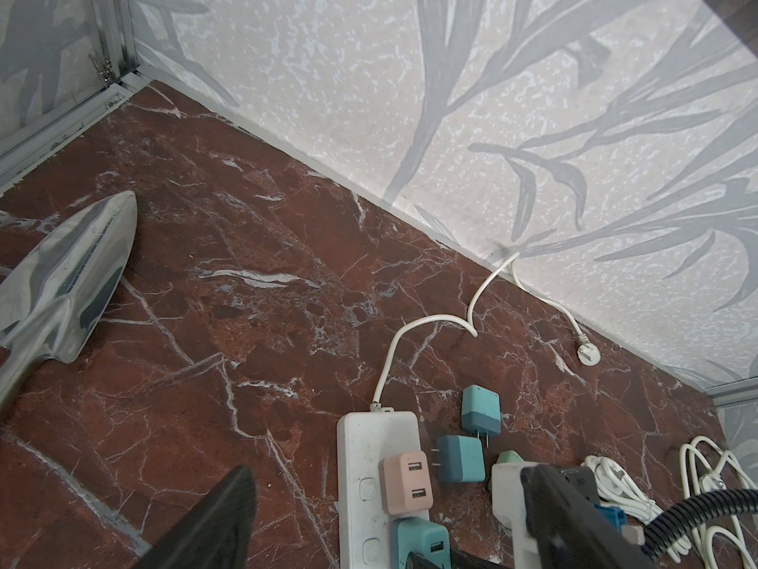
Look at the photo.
Does the shiny metal trowel at (59, 288) lie closer than 60 centimetres to the tips of the claw? True or false?
Answer:
true
